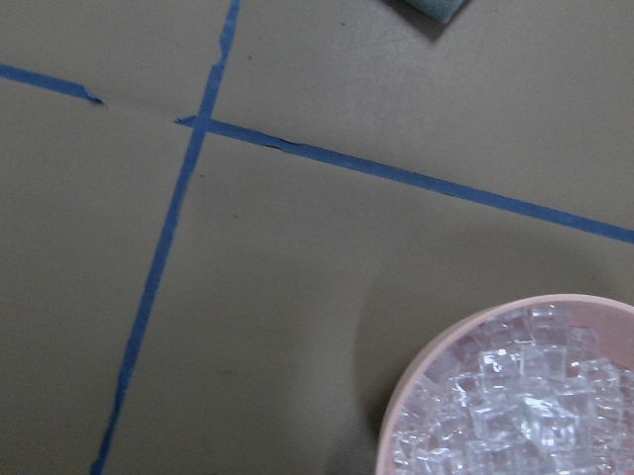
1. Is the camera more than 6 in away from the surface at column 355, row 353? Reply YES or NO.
YES
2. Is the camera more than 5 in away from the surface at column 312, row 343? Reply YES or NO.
YES
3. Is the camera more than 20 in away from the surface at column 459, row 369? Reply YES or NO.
NO
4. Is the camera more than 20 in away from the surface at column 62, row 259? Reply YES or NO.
NO
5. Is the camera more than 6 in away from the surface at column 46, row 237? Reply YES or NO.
YES
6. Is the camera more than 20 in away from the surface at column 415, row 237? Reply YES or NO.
NO
